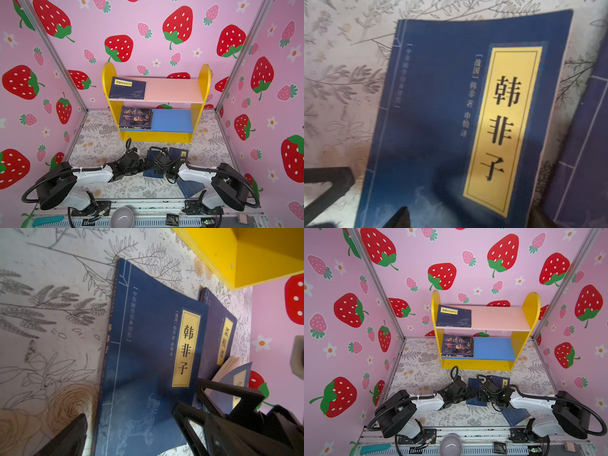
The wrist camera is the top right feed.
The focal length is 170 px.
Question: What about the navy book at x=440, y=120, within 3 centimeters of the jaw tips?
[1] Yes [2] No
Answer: 2

